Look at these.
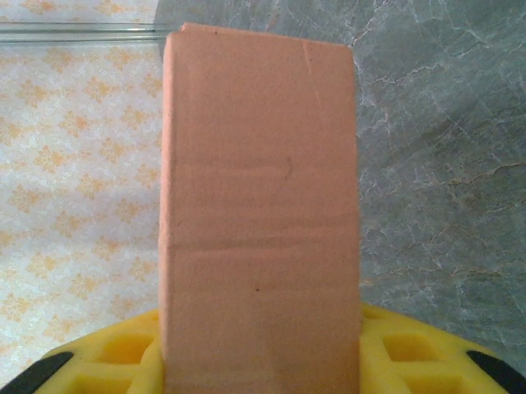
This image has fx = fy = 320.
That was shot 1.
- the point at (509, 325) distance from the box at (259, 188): 19.4 cm
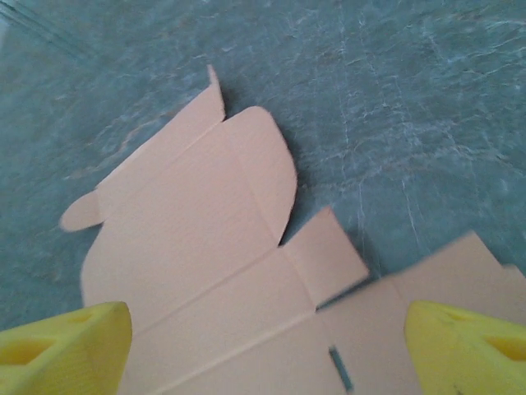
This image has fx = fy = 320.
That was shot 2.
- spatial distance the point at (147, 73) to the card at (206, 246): 18.5 cm
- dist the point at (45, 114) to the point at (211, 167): 30.6 cm
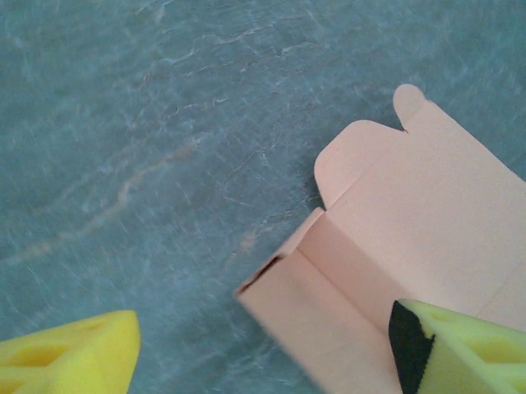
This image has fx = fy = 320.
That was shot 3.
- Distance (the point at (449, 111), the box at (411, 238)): 16.2 cm
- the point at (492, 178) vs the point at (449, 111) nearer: the point at (492, 178)
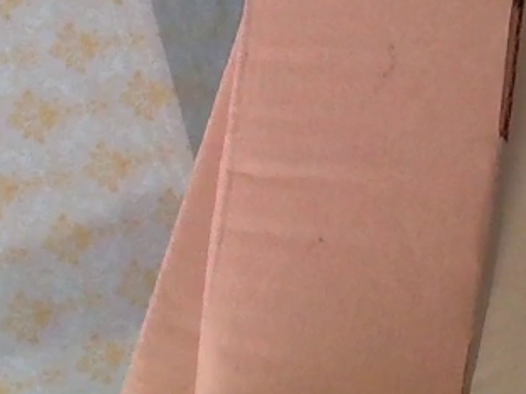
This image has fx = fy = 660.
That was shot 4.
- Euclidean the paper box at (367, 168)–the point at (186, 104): 69.1 cm
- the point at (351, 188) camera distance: 8.7 cm
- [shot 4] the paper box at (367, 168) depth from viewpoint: 8.6 cm
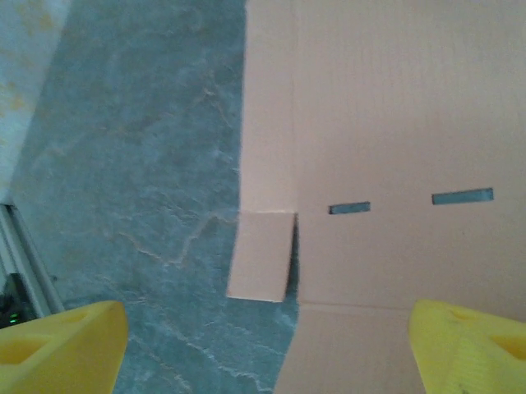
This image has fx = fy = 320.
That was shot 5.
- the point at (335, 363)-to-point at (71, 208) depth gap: 21.8 cm
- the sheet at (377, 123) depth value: 14.7 cm
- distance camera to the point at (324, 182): 15.8 cm
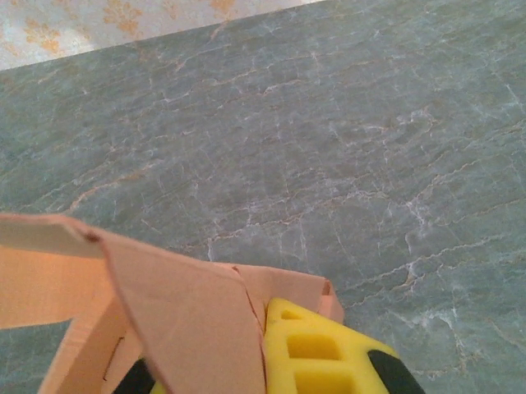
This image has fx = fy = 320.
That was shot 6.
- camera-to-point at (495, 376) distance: 15.8 cm
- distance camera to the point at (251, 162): 27.6 cm
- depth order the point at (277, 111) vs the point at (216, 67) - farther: the point at (216, 67)
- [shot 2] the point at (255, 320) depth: 18.2 cm
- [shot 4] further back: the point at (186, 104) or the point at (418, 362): the point at (186, 104)
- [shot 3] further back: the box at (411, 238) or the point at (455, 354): the box at (411, 238)
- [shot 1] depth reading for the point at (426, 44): 18.5 cm
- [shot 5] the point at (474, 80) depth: 12.5 cm
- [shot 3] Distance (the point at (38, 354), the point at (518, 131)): 43.5 cm
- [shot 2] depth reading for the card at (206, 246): 21.4 cm
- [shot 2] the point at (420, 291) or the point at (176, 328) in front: the point at (420, 291)
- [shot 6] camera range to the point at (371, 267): 20.2 cm
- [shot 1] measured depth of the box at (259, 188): 6.7 cm
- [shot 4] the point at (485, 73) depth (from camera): 8.1 cm
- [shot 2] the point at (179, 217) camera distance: 23.3 cm
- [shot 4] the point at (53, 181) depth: 78.8 cm
